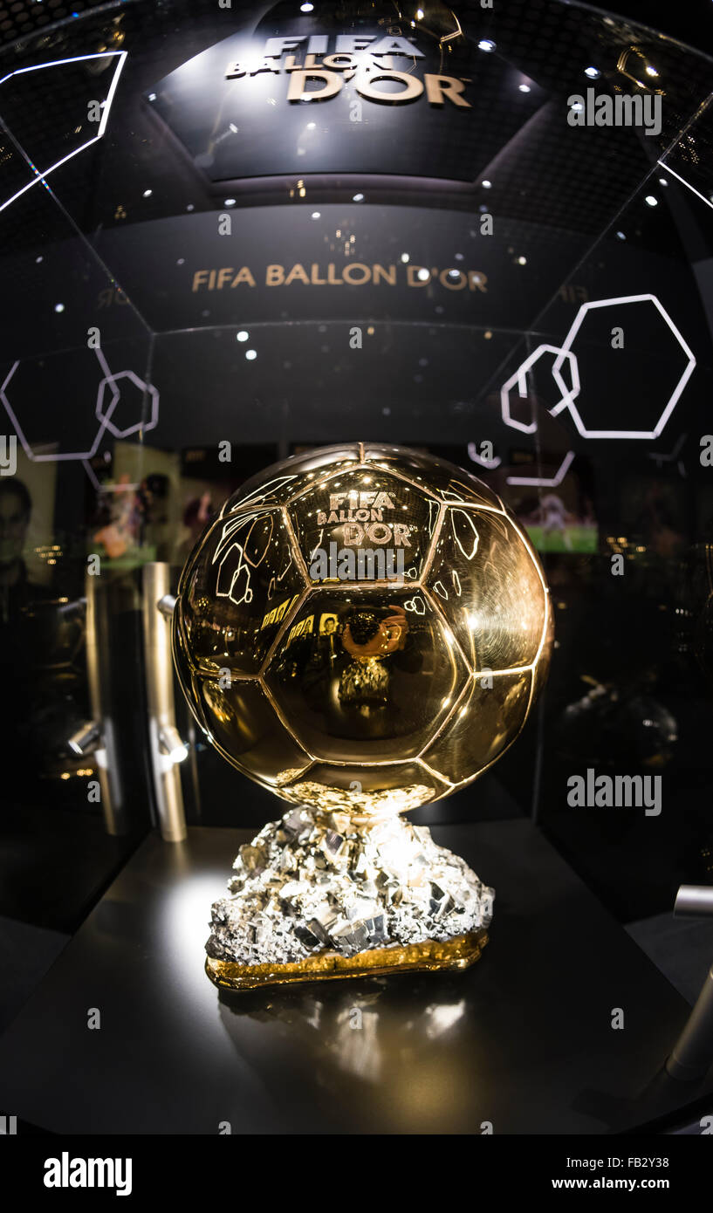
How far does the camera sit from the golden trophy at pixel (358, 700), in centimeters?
Roughly 46.4 centimeters.
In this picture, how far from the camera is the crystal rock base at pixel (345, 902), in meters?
Roughly 0.534 meters.
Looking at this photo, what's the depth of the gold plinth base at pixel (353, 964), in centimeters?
Roughly 53.5 centimeters.
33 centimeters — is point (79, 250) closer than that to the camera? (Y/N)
N.
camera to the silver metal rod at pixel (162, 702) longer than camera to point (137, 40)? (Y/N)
Y.
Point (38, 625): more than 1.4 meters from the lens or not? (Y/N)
N.
